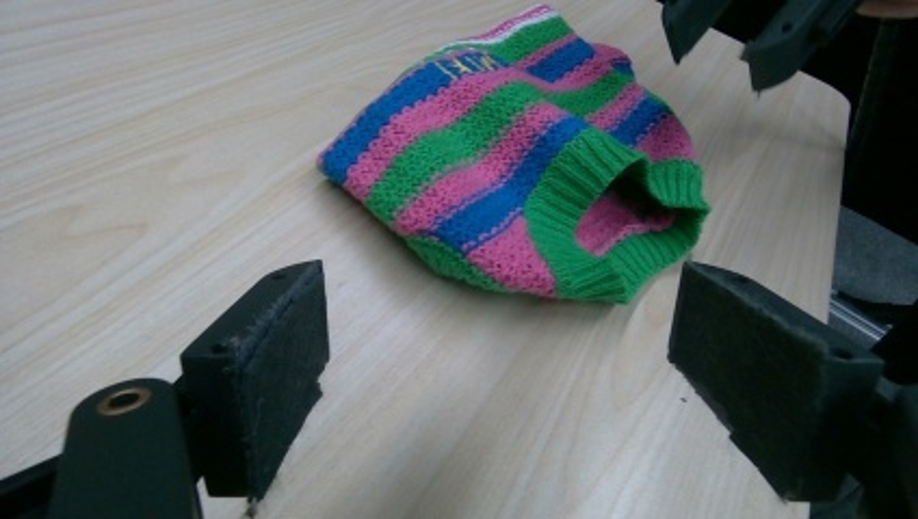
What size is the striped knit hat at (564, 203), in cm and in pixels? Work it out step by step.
True size ≈ 12.8 cm
Opposite edges: (423, 62), (643, 283)
Apparent size = √((643 − 423)² + (283 − 62)²) = 312 px
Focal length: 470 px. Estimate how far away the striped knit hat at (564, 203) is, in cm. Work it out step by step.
Distance from the camera = focal length × true size / apparent size = 470 × 12.8 / 312 = 19.3 cm
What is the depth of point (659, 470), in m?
0.149
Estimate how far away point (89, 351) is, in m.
0.135
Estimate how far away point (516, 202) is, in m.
0.177
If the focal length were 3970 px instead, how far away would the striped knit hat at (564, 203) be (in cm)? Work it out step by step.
Distance from the camera = focal length × true size / apparent size = 3970 × 12.8 / 312 = 162.9 cm
